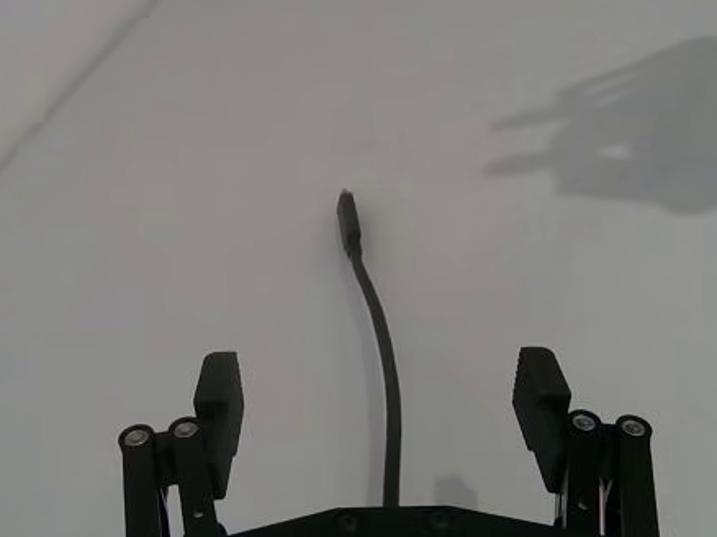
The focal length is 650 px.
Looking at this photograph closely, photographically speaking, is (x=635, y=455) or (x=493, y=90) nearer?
(x=635, y=455)

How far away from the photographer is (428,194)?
0.33 m

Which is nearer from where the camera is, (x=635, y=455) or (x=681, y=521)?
(x=635, y=455)

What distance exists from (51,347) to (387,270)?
0.17m

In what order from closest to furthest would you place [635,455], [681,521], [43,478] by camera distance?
[635,455], [681,521], [43,478]

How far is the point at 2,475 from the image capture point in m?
0.28

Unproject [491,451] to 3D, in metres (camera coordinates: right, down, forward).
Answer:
(0.049, 0.067, 0.233)

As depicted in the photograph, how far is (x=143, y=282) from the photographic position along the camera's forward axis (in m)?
0.34

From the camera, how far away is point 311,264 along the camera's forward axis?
0.32 metres

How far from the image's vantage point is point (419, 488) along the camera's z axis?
0.23m

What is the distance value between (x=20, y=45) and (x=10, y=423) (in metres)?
0.31

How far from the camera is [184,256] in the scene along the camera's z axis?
0.35 m

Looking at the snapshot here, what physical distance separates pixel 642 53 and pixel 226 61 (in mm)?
294

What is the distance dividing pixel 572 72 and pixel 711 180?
10.9cm

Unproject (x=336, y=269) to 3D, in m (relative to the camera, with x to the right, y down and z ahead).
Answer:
(-0.011, 0.001, 0.316)

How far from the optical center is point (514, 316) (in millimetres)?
266

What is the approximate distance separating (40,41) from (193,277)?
28.2 cm

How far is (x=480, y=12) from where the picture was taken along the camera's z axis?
0.43m

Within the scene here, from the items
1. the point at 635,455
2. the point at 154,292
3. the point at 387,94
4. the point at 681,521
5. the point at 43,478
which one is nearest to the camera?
the point at 635,455

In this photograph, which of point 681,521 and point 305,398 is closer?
point 681,521

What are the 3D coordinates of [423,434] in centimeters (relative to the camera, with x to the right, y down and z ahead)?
(2.5, 6.4, 24.4)

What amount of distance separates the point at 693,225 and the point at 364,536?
8.72 inches

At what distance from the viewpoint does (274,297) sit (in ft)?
1.03
